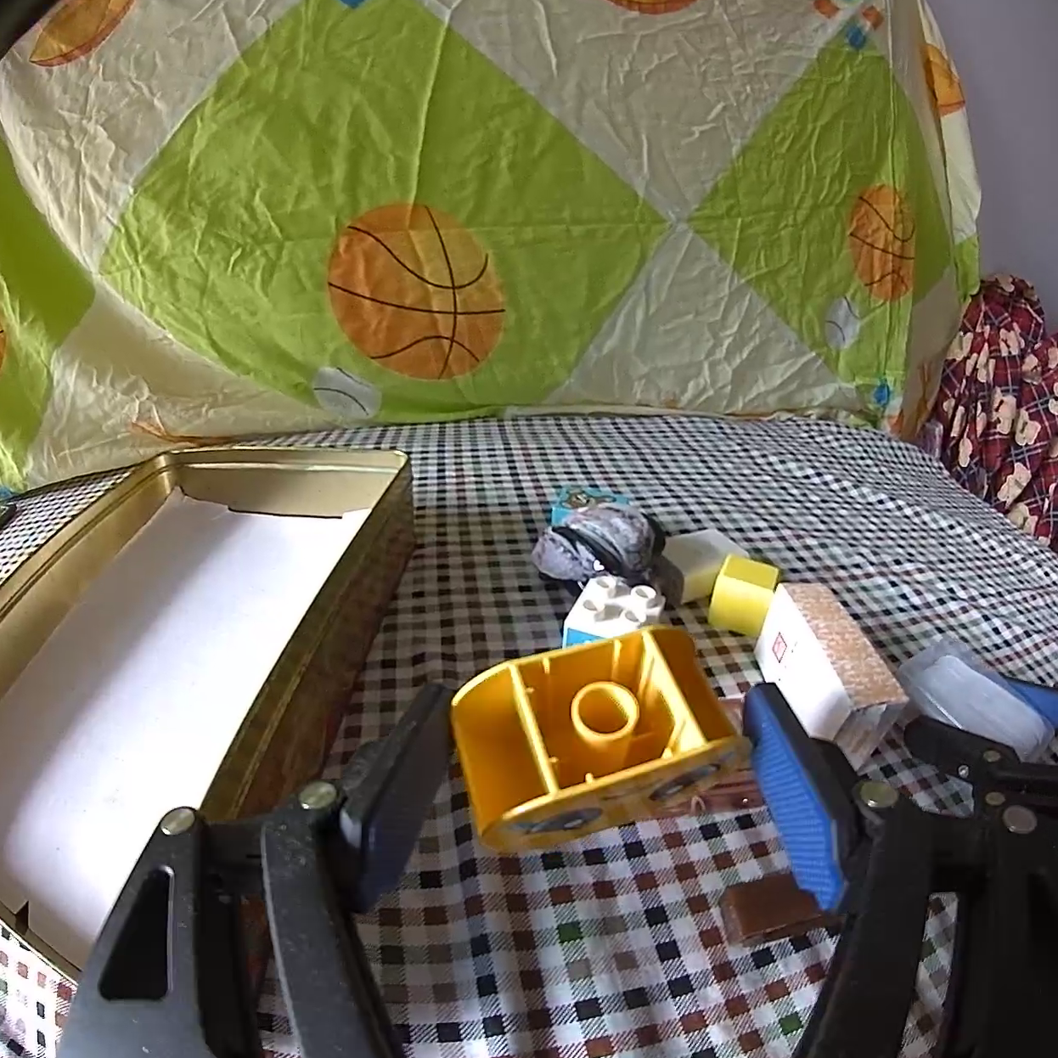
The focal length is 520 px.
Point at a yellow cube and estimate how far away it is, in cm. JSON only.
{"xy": [742, 592], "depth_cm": 23.8}
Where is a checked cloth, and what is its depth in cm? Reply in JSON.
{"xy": [577, 959], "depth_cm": 11.1}
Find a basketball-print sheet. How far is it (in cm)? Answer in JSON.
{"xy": [252, 205], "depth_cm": 27.4}
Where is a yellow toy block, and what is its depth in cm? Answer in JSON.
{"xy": [587, 738], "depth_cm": 9.5}
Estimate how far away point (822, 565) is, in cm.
31.5
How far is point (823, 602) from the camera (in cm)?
20.6
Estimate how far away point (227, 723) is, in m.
0.154
